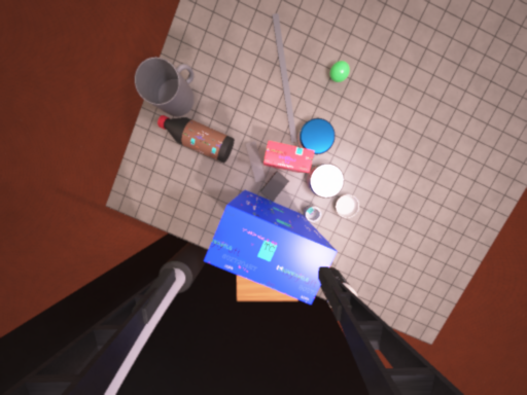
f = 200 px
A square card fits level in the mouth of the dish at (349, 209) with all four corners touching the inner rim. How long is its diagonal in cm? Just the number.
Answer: 5.6
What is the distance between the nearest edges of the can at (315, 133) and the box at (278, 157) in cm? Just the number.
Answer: 0.9
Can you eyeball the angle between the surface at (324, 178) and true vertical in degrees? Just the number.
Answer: 90
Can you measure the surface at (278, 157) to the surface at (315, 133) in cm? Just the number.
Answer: 14.2
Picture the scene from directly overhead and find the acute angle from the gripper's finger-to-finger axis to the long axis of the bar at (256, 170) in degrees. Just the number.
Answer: 76
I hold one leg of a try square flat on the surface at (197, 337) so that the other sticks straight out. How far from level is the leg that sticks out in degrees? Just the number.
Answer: 0
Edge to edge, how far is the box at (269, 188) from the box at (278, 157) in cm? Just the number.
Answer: 0.8
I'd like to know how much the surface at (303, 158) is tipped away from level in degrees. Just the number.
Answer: 0
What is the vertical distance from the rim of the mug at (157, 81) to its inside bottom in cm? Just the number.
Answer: 8.6
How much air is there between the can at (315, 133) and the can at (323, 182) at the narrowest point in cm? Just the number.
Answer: 2.3
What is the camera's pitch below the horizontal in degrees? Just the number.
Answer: 83
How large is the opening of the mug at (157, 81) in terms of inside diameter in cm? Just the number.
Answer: 8.7
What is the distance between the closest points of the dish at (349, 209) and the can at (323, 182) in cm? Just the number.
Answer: 1.6
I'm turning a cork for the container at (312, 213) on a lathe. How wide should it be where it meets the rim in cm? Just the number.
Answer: 3.3
